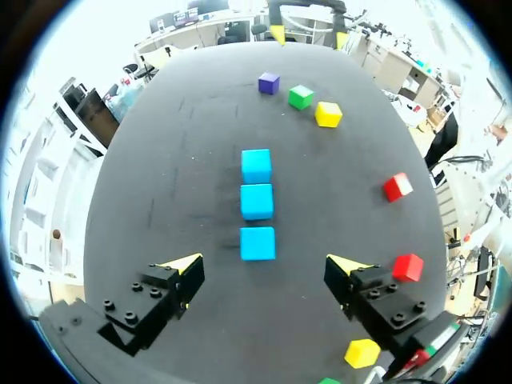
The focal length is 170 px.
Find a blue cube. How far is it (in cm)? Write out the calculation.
Position in the image: (258, 239)
Opposite edges: (240, 244), (274, 244)
Size in pixels = 274 − 240 = 34 px
Physical size ≈ 3.2 cm
Distance = focal length × physical size / size in pixels = 170 × 3.2 / 34 = 16.0 cm
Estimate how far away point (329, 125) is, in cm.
24.0
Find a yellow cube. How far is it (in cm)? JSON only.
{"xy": [328, 114], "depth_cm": 22.0}
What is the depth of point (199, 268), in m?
0.099
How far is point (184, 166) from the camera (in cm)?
21.9
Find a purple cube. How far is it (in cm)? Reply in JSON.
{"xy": [269, 80], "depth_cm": 25.0}
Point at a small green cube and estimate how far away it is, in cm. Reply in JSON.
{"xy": [301, 96], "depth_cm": 23.5}
